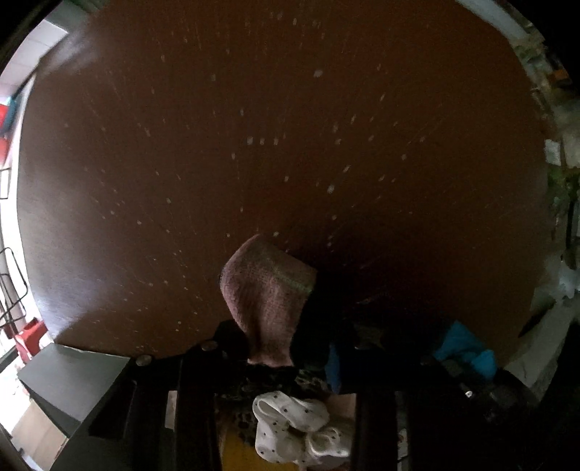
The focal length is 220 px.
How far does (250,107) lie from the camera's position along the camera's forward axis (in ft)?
0.381

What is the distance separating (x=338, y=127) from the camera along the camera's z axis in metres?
0.121

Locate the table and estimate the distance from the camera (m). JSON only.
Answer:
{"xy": [254, 126], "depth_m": 0.119}

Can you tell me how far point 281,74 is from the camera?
11.1 centimetres

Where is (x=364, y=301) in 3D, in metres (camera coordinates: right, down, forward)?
(0.056, 0.038, 0.150)

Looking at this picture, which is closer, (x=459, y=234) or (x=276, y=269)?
(x=276, y=269)

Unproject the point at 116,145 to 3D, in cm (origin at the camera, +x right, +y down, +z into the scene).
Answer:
(-12.3, -7.4, 11.5)

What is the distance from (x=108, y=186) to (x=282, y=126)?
0.432 ft

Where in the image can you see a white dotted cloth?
(290, 424)

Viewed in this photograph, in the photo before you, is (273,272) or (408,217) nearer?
(273,272)

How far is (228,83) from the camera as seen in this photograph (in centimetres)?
11.1

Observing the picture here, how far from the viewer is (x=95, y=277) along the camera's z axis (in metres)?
0.138

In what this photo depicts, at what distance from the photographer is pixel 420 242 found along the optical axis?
14.1 cm

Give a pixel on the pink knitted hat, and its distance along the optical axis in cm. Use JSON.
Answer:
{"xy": [266, 294], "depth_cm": 9.8}

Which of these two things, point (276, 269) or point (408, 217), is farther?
point (408, 217)

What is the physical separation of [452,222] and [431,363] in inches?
4.77

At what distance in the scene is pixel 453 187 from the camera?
0.131 metres

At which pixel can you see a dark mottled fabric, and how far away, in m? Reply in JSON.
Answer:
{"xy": [268, 384], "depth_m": 0.148}

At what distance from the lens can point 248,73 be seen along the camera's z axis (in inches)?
4.31

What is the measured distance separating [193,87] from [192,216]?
88mm
